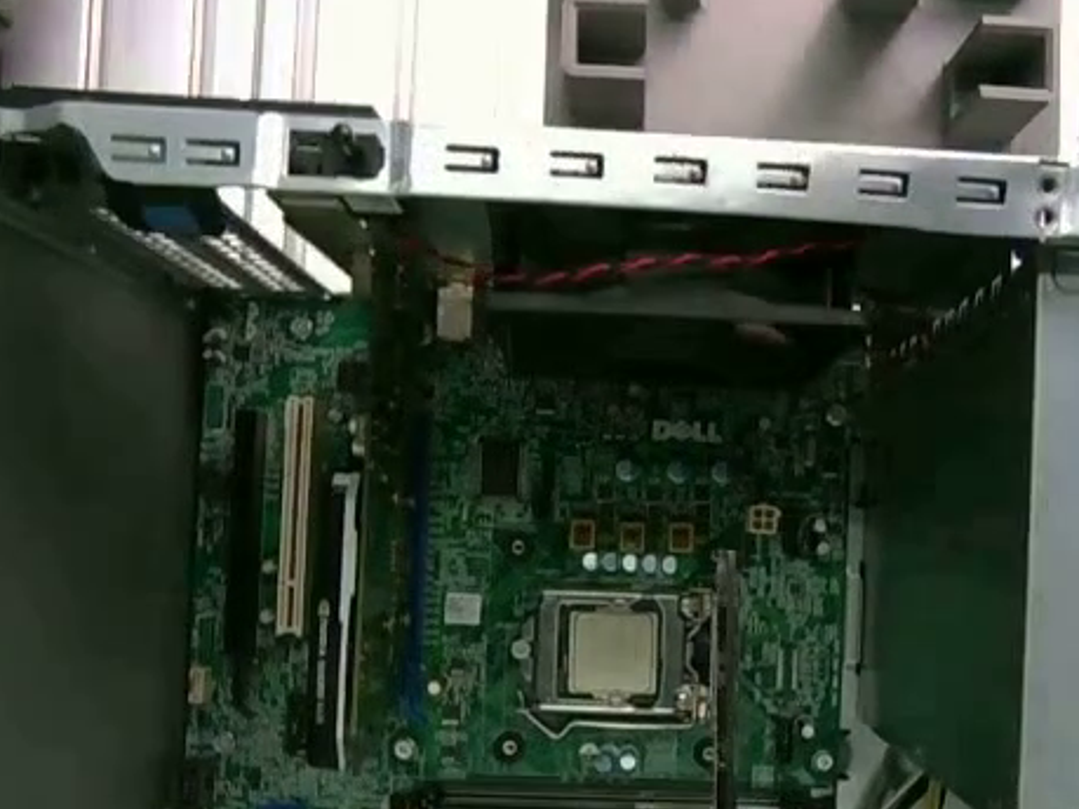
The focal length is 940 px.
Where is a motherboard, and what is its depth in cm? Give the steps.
Location: (466, 617)
Edge pixels: (193, 619), (843, 658)
Apparent size = sqrt((843 - 193)**2 + (658 - 619)**2) = 651 px
Physical size ~ 24.4 cm
Distance from the camera = focal length * physical size / apparent size = 940 * 24.4 / 651 = 35.2 cm
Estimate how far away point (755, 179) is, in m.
0.199
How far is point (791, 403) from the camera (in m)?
0.358
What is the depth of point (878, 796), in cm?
36.7
